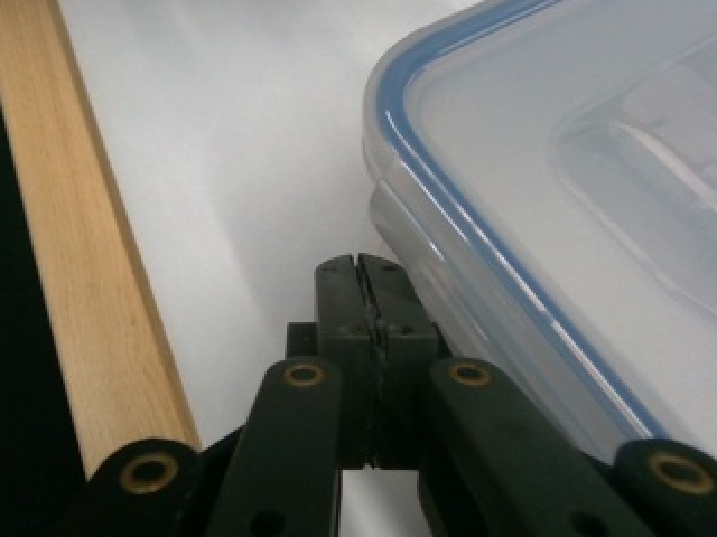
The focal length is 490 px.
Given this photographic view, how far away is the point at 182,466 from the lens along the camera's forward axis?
0.181 ft

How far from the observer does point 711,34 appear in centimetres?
20.3

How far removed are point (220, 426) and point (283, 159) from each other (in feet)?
0.276

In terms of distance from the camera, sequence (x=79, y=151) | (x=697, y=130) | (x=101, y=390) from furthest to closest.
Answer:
(x=697, y=130) > (x=79, y=151) > (x=101, y=390)

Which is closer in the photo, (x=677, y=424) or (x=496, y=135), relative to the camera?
(x=677, y=424)

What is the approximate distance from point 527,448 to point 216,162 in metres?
0.125

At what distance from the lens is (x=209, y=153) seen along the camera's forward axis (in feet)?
0.499

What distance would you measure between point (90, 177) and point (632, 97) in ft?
0.618

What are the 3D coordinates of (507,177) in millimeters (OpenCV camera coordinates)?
(47, -29, 161)

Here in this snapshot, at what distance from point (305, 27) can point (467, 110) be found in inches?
2.63

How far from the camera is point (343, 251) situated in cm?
13.6

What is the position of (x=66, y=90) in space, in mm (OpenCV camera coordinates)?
(-97, -59, 153)

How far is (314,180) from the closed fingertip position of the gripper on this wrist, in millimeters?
55

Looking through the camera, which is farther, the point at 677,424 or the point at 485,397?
the point at 677,424

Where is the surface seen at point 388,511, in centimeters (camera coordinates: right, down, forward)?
(0.6, 5.4, 10.9)

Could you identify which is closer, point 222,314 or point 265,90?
point 222,314

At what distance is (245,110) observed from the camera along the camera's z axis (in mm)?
160

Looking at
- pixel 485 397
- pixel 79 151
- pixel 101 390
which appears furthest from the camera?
pixel 79 151

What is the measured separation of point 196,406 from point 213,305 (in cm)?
2.8

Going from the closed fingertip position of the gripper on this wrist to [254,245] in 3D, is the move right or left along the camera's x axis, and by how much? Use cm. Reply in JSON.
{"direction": "left", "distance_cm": 3.0}

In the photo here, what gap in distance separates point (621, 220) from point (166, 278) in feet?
0.463

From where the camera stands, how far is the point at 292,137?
0.520ft

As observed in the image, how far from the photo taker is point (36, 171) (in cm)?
14.1

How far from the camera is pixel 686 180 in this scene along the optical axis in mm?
172

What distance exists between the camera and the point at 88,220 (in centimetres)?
13.7

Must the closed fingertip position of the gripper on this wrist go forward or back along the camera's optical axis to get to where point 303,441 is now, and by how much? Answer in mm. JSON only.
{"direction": "back", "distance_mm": 54}

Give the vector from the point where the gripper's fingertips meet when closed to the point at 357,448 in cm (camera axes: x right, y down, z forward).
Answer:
(0.1, 2.3, -3.3)
